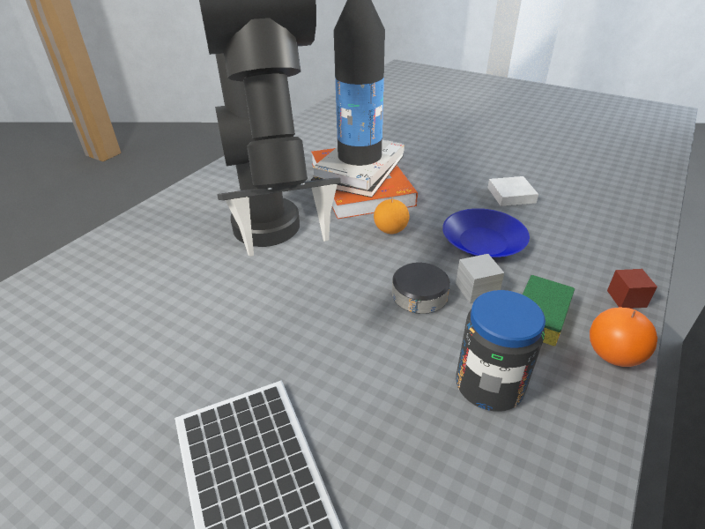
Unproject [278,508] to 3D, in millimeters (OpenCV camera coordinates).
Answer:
(-73, 240, 481)

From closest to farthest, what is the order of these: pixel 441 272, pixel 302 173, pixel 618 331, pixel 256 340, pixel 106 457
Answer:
pixel 302 173, pixel 106 457, pixel 618 331, pixel 256 340, pixel 441 272

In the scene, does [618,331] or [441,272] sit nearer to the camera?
[618,331]

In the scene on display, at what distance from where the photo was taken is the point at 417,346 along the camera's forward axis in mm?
666

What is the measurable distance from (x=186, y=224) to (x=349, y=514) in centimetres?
60.9

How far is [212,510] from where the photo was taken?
481mm

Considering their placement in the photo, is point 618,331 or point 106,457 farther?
point 618,331

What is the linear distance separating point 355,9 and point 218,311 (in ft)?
1.734

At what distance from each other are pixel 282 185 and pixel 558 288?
445mm

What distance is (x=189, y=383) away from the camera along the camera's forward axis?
2.039 feet

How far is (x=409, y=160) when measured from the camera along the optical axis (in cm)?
109.3

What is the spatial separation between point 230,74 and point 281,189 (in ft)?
0.378

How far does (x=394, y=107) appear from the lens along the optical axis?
1344 millimetres

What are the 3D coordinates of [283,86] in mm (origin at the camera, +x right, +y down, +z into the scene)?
(-66, -169, 465)

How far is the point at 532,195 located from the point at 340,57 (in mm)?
438

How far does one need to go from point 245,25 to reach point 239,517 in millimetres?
461

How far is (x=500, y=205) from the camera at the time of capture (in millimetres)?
939

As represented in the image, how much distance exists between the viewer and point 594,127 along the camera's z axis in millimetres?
1221

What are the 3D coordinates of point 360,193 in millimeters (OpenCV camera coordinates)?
(16, -133, 918)

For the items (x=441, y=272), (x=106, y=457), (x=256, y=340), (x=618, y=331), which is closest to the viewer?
(x=106, y=457)

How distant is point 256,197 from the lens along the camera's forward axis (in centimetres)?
81.0

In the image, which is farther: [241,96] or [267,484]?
[241,96]

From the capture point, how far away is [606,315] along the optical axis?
2.037 feet
